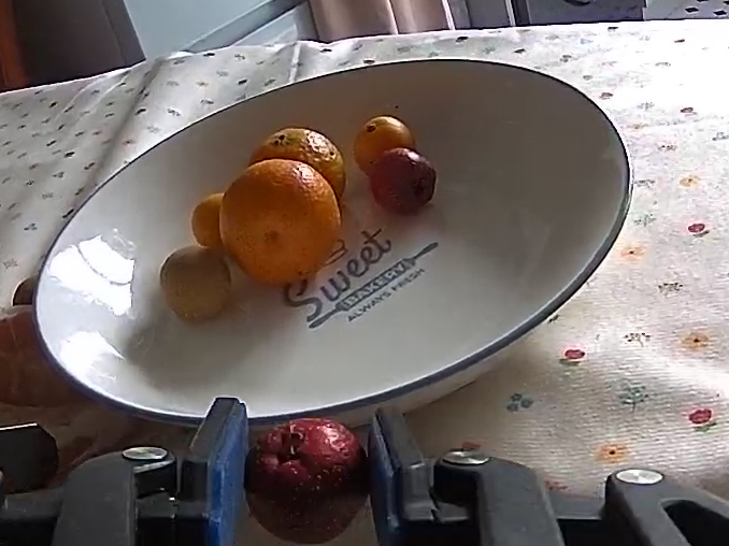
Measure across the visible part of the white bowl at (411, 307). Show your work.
True size ≈ 19.3 cm
Edges: (43, 336), (627, 163)
Size in pixels = √((627 − 43)² + (336 − 163)²) = 609 px
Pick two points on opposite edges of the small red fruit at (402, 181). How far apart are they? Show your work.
True size ≈ 2.5 cm
Edges: (369, 173), (433, 189)
Size in pixels = √((433 − 369)² + (189 − 173)²) = 66 px
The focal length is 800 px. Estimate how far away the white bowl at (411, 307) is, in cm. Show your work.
Distance from the camera = focal length × true size / size in pixels = 800 × 19.3 / 609 = 25.4 cm
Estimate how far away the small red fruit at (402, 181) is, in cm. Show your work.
Distance from the camera = focal length × true size / size in pixels = 800 × 2.5 / 66 = 30.3 cm
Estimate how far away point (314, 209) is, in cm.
26.9
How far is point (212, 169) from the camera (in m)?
0.341
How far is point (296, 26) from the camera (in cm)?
126.6
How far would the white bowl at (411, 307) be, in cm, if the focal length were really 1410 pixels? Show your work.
Distance from the camera = focal length × true size / size in pixels = 1410 × 19.3 / 609 = 44.7 cm
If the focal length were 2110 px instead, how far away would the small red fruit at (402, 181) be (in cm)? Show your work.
Distance from the camera = focal length × true size / size in pixels = 2110 × 2.5 / 66 = 79.9 cm
